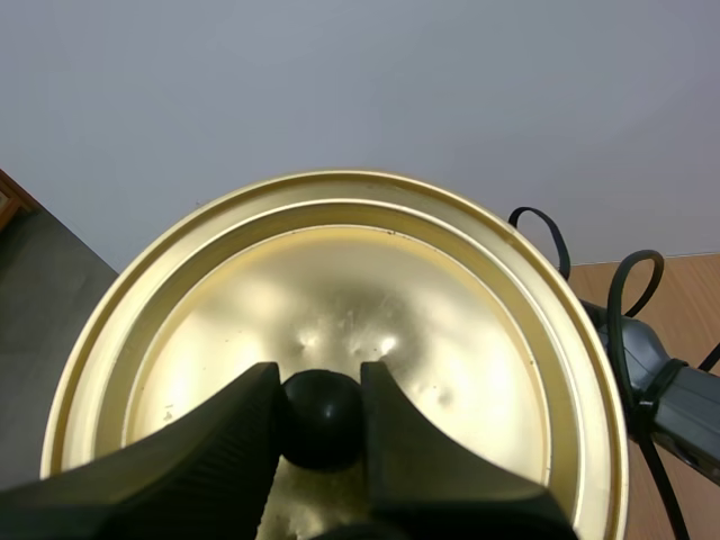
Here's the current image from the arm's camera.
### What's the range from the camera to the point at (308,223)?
It's about 0.156 meters away.

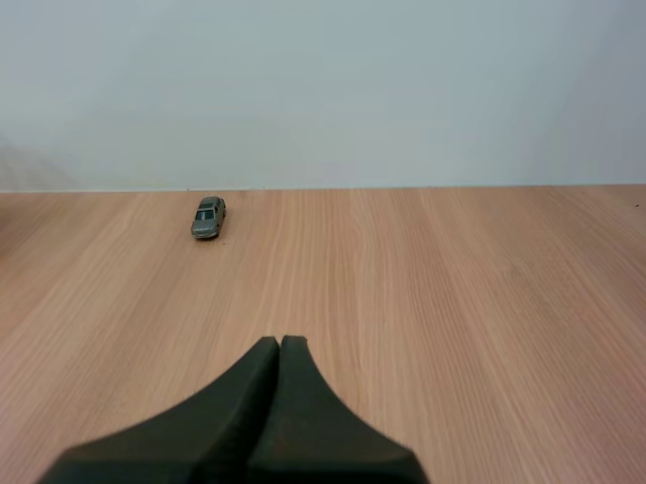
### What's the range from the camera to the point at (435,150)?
It's about 0.461 meters away.

